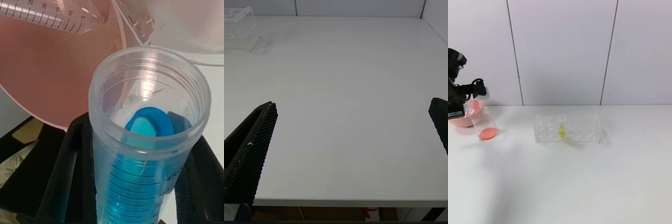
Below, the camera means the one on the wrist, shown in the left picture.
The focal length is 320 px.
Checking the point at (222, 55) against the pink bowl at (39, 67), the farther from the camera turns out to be the pink bowl at (39, 67).
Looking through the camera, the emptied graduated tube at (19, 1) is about 22 cm away.
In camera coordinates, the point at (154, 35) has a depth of 13 cm.
